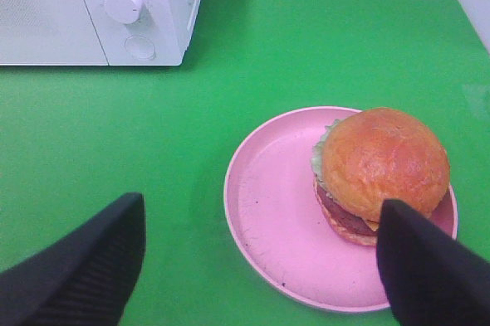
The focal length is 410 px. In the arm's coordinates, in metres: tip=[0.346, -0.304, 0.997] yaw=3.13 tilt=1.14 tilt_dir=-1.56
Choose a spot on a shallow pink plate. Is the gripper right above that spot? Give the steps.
Shallow pink plate: pixel (273, 216)
Going straight down, the gripper lands: below the image
Gap right in the image ≈ 0.006 m
Gap up in the image ≈ 0.141 m
Image right, in the arm's axes = (cos(yaw), sin(yaw)) = (cos(3.13), sin(3.13)) = (-1.000, 0.012)
Image up, in the arm's axes = (-sin(yaw), cos(yaw)) = (-0.012, -1.000)
Move = gap right × image right + gap up × image up = 0.006 × (-1.000, 0.012) + 0.141 × (-0.012, -1.000) = (-0.008, -0.141) m
Target = tip + move = (0.346, -0.304) + (-0.008, -0.141) = (0.338, -0.445) m
Length of the move = √((-0.008)² + (-0.141)²) = 0.141 m
Lined up (within 0.02 m)? 0.141 ≥ 0.02, so no
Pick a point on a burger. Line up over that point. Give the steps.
Burger: pixel (378, 169)
Going straight down, the gripper lands: below the image
Gap right in the image ≈ 0.084 m
Gap up in the image ≈ 0.127 m
Image right, in the arm's axes = (cos(yaw), sin(yaw)) = (cos(3.13), sin(3.13)) = (-1.000, 0.012)
Image up, in the arm's axes = (-sin(yaw), cos(yaw)) = (-0.012, -1.000)
Move = gap right × image right + gap up × image up = 0.084 × (-1.000, 0.012) + 0.127 × (-0.012, -1.000) = (-0.086, -0.126) m
Target = tip + move = (0.346, -0.304) + (-0.086, -0.126) = (0.260, -0.430) m
Length of the move = √((-0.086)² + (-0.126)²) = 0.153 m
Lined up already (within 0.02 m)? 0.153 ≥ 0.02, so no
